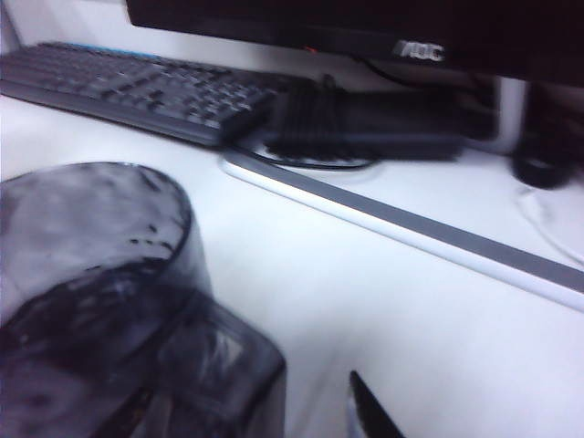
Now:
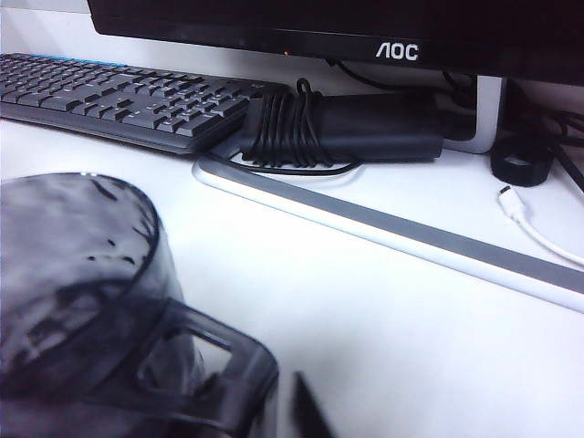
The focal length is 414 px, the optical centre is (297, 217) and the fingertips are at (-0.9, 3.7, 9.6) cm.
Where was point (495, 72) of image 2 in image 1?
[517, 75]
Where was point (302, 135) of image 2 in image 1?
[326, 130]
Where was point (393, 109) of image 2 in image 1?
[416, 107]
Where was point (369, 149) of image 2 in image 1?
[391, 146]
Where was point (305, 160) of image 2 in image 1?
[327, 155]
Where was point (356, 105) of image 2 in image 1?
[379, 102]
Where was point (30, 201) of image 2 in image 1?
[82, 185]
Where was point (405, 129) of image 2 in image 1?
[427, 127]
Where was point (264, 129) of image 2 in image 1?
[289, 123]
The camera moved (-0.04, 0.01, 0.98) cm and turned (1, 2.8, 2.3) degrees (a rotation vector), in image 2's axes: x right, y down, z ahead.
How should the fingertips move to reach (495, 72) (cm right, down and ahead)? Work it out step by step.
Match in image 1: (517, 75)
Lens distortion: small
Without the rotation = (517, 75) rotated by (-1, -2.8, -2.3) degrees = (485, 78)
Disparity in x = 485 - 495 = -10 px
Pixels from centre = 485 - 297 = 188 px
Depth = (focal length × move right - pixels from centre × move ahead) / disparity = (414 × (-0.04) - 188 × 0.98) / (-10) = (-16.56 - 184.24) / (-10) = -200.8 / (-10) = 20.1 cm
Right of the camera = (x - centre x) × depth / focal length = (495 - 297) × 20.1 / 414 = 9.6 cm
Down from the camera = (y - centre y) × depth / focal length = (72 - 217) × 20.1 / 414 = -7.0 cm
Offset = (right, down, depth) - fingertips = (9.6, -7.0, 20.1) - (-0.9, 3.7, 9.6) = (10.5, -10.7, 10.5) cm
If I closed now, would that point be between the fingertips? no
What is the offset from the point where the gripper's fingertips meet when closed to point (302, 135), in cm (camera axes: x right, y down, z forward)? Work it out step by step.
Match in image 1: (326, 130)
Lens distortion: small
Without the rotation = (326, 130) rotated by (-1, -2.8, -2.3) degrees = (302, 137)
Disparity in y = 137 - 135 = 2 px, too small to triangulate
Estimated depth ≈ 30.2 cm
Right of the camera = (x - centre x) × depth / focal length = (302 - 297) × 30.2 / 414 = 0.4 cm
Down from the camera = (y - centre y) × depth / focal length = (135 - 217) × 30.2 / 414 = -6.0 cm
Offset = (right, down, depth) - fingertips = (0.4, -6.0, 30.2) - (-0.9, 3.7, 9.6) = (1.3, -9.7, 20.6) cm
If I closed now, would that point be between the fingertips? no
